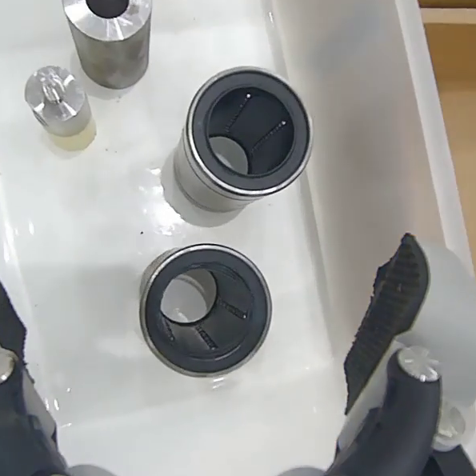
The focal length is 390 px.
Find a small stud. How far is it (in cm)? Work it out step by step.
Location: (58, 100)
Endpoints: (34, 116), (82, 88)
Apparent size = √((82 - 34)² + (116 - 88)²) = 56 px
Real size ≈ 2.4 cm
Distance = focal length × real size / apparent size = 390 × 2.4 / 56 = 16.7 cm
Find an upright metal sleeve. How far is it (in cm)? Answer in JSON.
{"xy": [202, 318], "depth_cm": 20.9}
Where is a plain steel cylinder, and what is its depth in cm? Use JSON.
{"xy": [106, 21], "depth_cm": 16.4}
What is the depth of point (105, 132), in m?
0.213
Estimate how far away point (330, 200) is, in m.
0.212
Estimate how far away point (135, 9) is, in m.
0.165
